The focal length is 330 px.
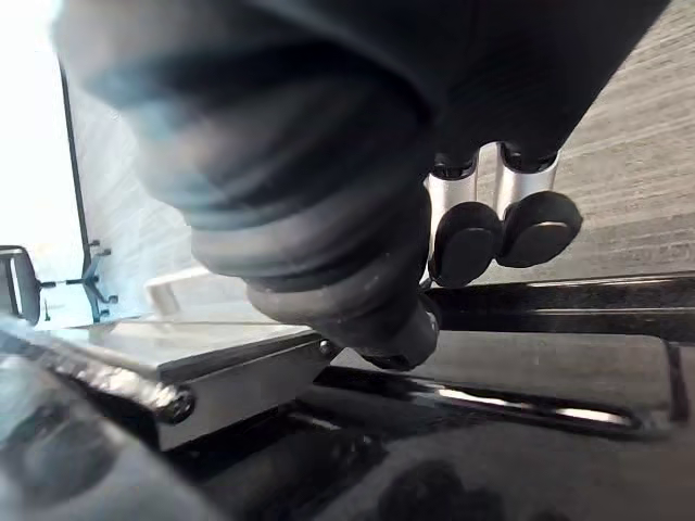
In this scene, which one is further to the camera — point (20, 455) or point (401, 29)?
point (20, 455)

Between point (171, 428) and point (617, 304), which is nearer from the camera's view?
point (171, 428)

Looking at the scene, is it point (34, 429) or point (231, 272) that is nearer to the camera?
point (231, 272)

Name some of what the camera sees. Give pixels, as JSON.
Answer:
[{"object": "white glare", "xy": [27, 163]}]

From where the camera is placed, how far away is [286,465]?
0.344ft

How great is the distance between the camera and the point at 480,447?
0.103 m

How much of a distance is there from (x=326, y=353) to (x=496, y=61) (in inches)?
4.22

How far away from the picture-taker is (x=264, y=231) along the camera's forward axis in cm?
6.8

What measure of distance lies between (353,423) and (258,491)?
3.7 cm

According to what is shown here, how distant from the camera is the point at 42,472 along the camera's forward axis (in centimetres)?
9.3

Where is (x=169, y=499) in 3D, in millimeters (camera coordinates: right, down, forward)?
(-45, 61, 87)

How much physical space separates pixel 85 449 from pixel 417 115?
5.17 inches

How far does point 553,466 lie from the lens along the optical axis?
0.093 metres

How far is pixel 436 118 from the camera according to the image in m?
0.066

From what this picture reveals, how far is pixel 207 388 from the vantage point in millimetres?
105

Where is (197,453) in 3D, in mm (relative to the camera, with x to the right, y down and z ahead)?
(-45, 57, 104)

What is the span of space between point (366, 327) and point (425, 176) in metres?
0.039

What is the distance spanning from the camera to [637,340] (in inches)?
4.98
